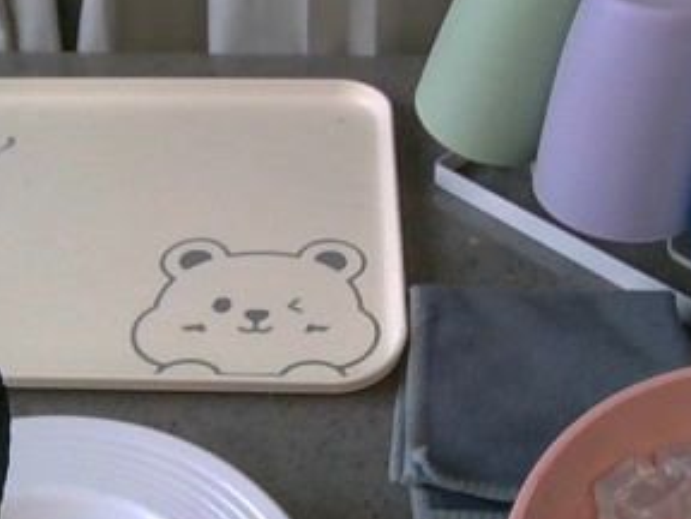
How much more distant than point (687, 3) is point (169, 258)?
roughly 12.7 cm
Give me the range from the camera to point (526, 253).
roughly 49.8 cm
What distance is there between point (197, 508) and point (322, 18)?
roughly 41.5 cm
Does point (197, 508) sit beyond the 50 cm mark from the camera? Return a boolean.
false
What's the z-distance of point (476, 217) from the camera?
roughly 52.4 cm
depth of point (322, 18)
roughly 66.0 cm
distance from camera to point (140, 380)?
roughly 41.7 cm
